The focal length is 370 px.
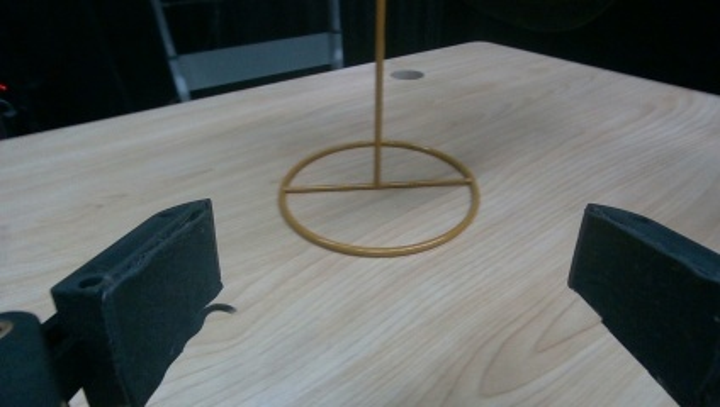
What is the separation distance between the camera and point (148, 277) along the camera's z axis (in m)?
0.066

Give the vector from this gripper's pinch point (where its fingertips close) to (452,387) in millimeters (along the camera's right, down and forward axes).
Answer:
(32, 78, 55)

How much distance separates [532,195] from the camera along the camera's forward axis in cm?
28.8

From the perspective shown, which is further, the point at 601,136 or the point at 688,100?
the point at 688,100

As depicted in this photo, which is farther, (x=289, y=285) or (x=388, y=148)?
(x=388, y=148)

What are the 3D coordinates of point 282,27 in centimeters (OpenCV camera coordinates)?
(-38.1, -88.4, 184.7)

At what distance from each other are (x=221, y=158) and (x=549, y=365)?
310mm

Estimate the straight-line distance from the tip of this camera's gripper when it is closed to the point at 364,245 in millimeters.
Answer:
136

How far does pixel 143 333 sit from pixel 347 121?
368 mm

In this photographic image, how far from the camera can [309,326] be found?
0.197 meters

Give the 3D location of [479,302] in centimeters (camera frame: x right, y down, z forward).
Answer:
(6.8, 5.6, 20.6)

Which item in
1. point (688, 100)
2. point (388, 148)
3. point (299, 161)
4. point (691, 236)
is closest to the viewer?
point (691, 236)

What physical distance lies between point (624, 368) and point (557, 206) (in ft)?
0.432

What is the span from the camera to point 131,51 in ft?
4.723

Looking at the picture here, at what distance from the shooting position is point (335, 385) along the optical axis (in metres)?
0.170

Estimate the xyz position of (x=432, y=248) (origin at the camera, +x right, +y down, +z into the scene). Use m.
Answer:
(0.049, 0.030, 0.243)

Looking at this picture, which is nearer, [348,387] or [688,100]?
[348,387]

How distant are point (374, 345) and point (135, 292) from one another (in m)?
0.144

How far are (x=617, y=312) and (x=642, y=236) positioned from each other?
1.8 centimetres

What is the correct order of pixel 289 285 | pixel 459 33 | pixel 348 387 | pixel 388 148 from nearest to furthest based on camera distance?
pixel 348 387 → pixel 289 285 → pixel 388 148 → pixel 459 33

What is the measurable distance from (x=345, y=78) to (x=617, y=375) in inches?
18.56

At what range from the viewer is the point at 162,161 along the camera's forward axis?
350mm

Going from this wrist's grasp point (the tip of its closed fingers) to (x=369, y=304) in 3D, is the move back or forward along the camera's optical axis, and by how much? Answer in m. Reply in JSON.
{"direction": "forward", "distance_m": 0.095}

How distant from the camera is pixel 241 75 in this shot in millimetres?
1681

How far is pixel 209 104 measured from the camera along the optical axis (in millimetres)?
472

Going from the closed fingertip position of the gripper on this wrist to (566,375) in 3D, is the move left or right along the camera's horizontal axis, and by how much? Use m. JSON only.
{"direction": "right", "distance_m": 0.086}

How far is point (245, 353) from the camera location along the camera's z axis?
0.607 ft
